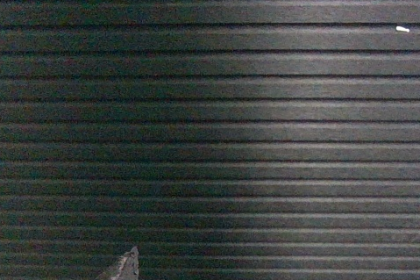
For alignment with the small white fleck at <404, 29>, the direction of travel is right.
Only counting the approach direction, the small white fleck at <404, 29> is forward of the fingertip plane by 25.4 centimetres.
